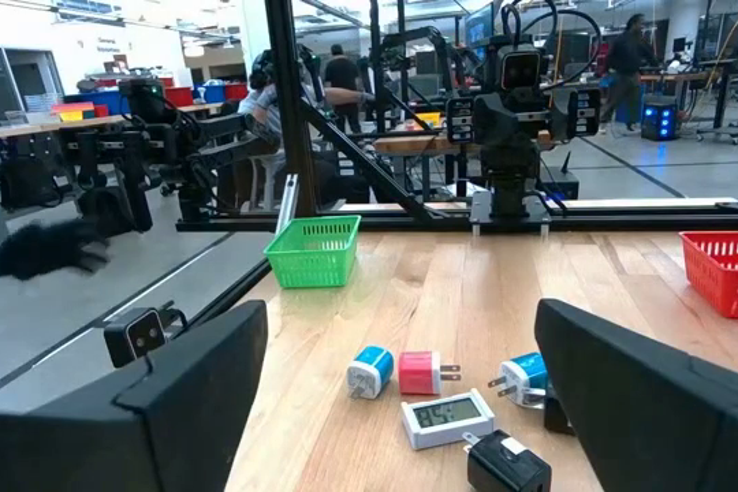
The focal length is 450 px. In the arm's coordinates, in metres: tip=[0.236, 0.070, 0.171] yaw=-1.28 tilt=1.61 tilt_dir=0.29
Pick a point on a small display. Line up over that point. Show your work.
Small display: pixel (457, 410)
Going straight down, the gripper lands: below the image
Gap right in the image ≈ 0.042 m
Gap up in the image ≈ 0.179 m
Image right, in the arm's axes = (cos(yaw), sin(yaw)) = (cos(-1.28), sin(-1.28)) = (0.287, -0.958)
Image up, in the arm's axes = (-sin(yaw), cos(yaw)) = (0.958, 0.287)
Move = gap right × image right + gap up × image up = 0.042 × (0.287, -0.958) + 0.179 × (0.958, 0.287) = (0.184, 0.011) m
Target = tip + move = (0.236, 0.070) + (0.184, 0.011) = (0.420, 0.081) m
Distance to move = √(0.184² + 0.011²) = 0.184 m
Lined up before moving (within 0.02 m)? 0.184 ≥ 0.02, so no
